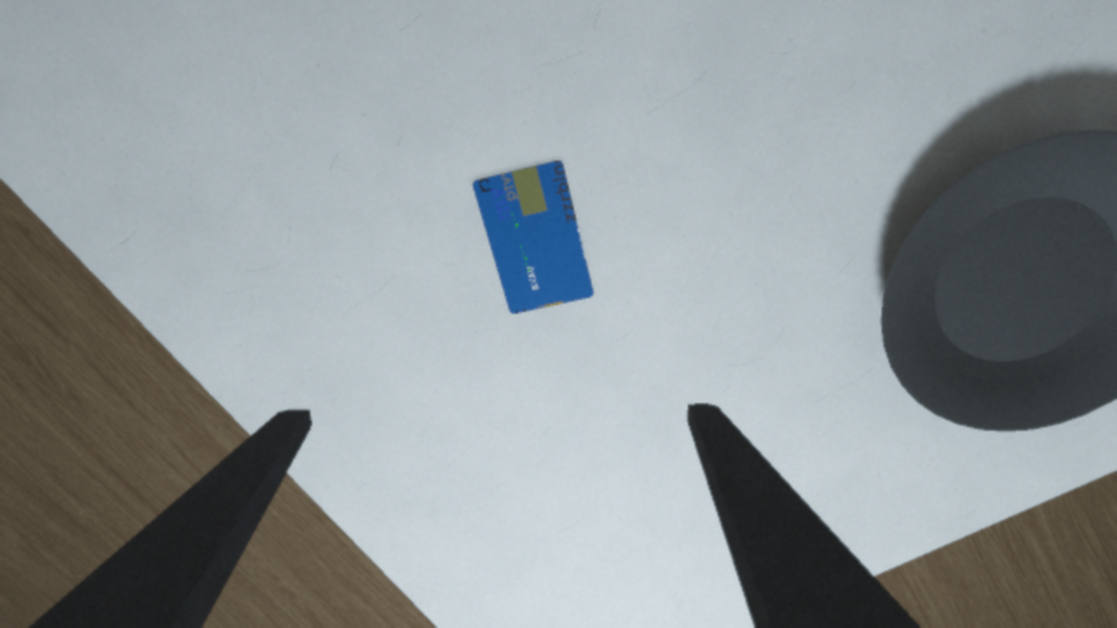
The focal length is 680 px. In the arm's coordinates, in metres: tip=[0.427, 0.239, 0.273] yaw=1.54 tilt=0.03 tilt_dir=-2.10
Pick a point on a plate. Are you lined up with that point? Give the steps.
Plate: at (1013, 290)
Where the gripper would land: (547, 153)
Error right in the image ≈ 0.279 m
Error up in the image ≈ -0.080 m
Image right, in the arm's axes = (cos(yaw), sin(yaw)) = (cos(1.54), sin(1.54)) = (0.031, 1.000)
Image up, in the arm's axes = (-sin(yaw), cos(yaw)) = (-1.000, 0.031)
Move = error right × image right + error up × image up = 0.279 × (0.031, 1.000) + (-0.080) × (-1.000, 0.031) = (0.089, 0.277) m
Target = tip + move = (0.427, 0.239) + (0.089, 0.277) = (0.516, 0.516) m
Length of the move = √(0.089² + 0.277²) = 0.291 m
Lined up (within 0.02 m)? 0.291 ≥ 0.02, so no
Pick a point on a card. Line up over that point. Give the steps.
Card: at (534, 236)
Where the gripper would land: (547, 153)
Error right in the image ≈ -0.009 m
Error up in the image ≈ -0.047 m
Image right, in the arm's axes = (cos(yaw), sin(yaw)) = (cos(1.54), sin(1.54)) = (0.031, 1.000)
Image up, in the arm's axes = (-sin(yaw), cos(yaw)) = (-1.000, 0.031)
Move = error right × image right + error up × image up = -0.009 × (0.031, 1.000) + (-0.047) × (-1.000, 0.031) = (0.047, -0.010) m
Target = tip + move = (0.427, 0.239) + (0.047, -0.010) = (0.474, 0.229) m
Length of the move = √(0.047² + (-0.010)²) = 0.048 m
Lined up already (within 0.02 m)? 0.048 ≥ 0.02, so no
